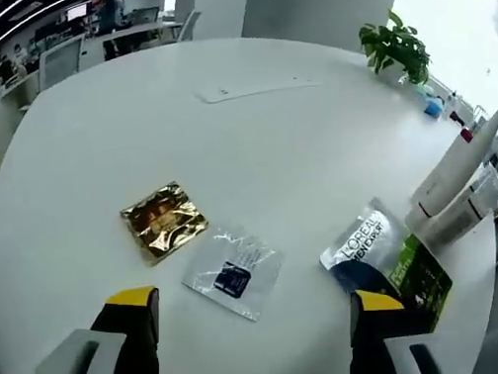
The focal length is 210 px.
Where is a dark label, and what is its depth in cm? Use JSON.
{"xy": [233, 274], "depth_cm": 15.1}
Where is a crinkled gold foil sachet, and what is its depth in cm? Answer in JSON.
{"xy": [164, 220], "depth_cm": 16.9}
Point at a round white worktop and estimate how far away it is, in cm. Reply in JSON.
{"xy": [262, 150], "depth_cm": 24.1}
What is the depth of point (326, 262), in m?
0.162
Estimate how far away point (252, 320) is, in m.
0.132
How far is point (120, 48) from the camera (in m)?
1.567
